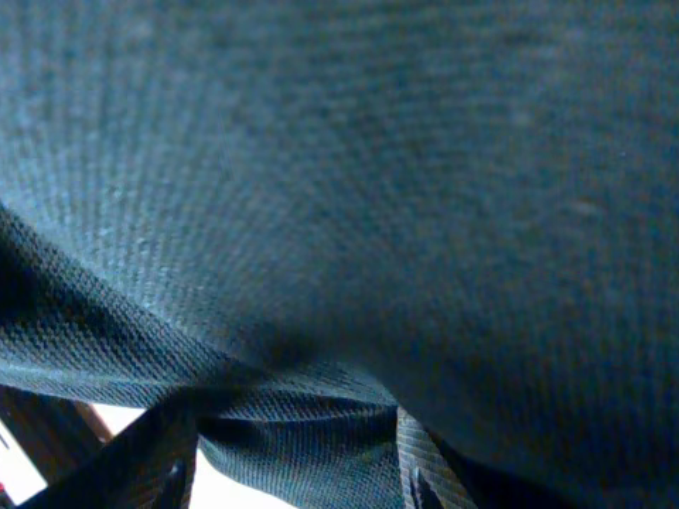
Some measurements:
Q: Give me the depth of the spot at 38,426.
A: 0.200m
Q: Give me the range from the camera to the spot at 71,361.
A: 0.077m
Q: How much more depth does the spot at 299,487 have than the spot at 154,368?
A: 0.022m
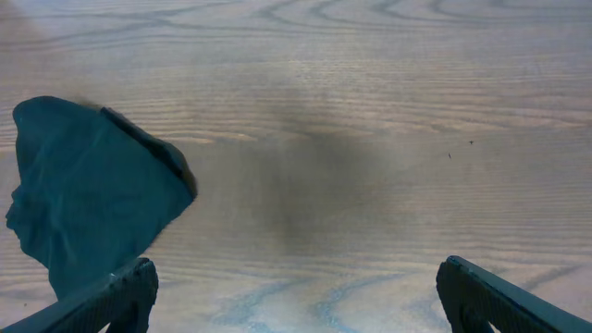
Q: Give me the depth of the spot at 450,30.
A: 0.484m
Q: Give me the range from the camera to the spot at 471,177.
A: 0.382m
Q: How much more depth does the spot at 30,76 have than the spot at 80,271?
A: 0.171m
